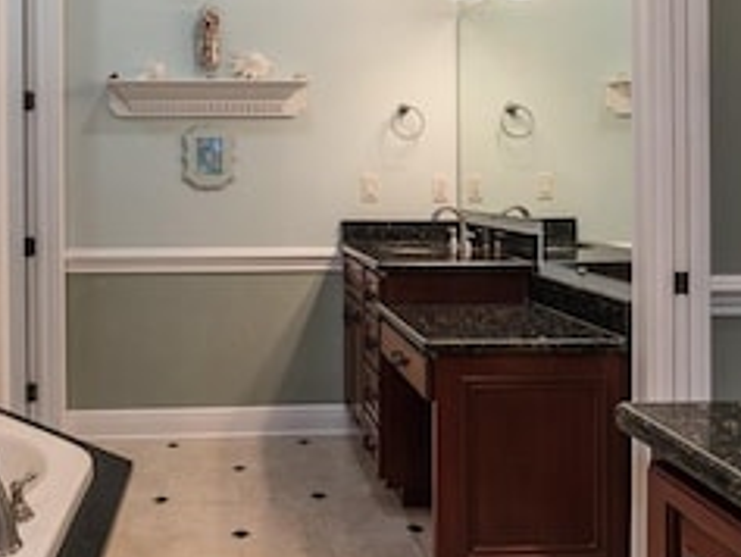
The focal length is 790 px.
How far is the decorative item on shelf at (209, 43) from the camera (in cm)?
353.3
